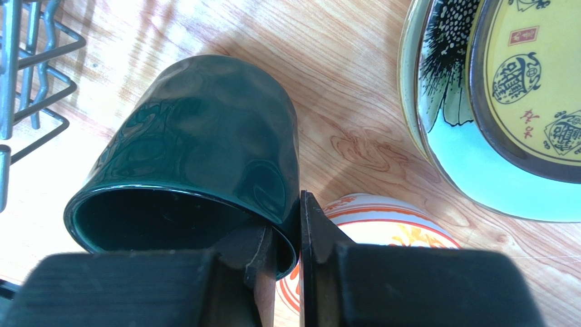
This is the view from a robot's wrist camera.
How far ahead of the fingertips, along the gripper's axis, is the yellow-and-dark plate at x=523, y=69? Report lengths in cm. Don't use digits.
three centimetres

Is the fingertip distance to the dark green mug at x=194, y=171 shorter than 3 centimetres? Yes or no?
no

Should you shift left or right to be lined up with the yellow-and-dark plate at x=523, y=69?
right

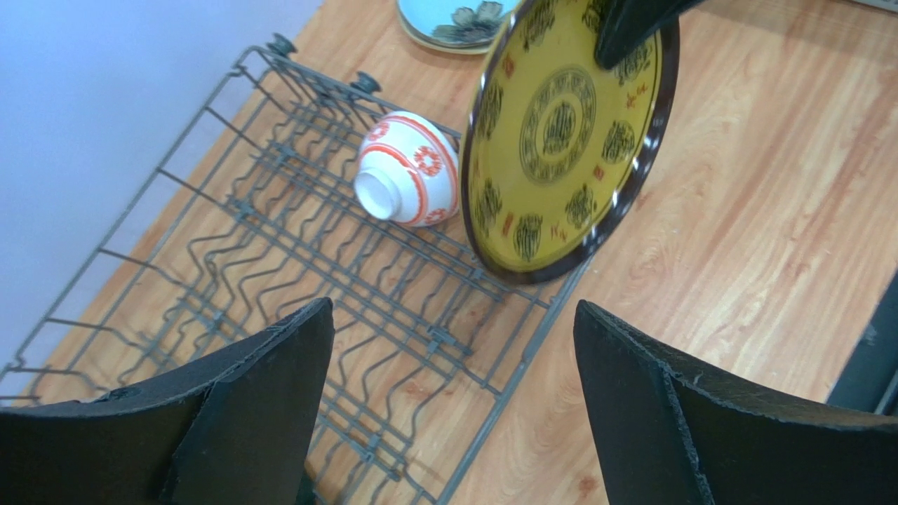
How far ahead of the fingertips, along the gripper's axis, is the yellow-and-dark patterned plate at x=569, y=118? Report lengths in cm. Don't use digits.
ten centimetres

Should you shift left or right to be lined up with the yellow-and-dark patterned plate at x=569, y=118?
right

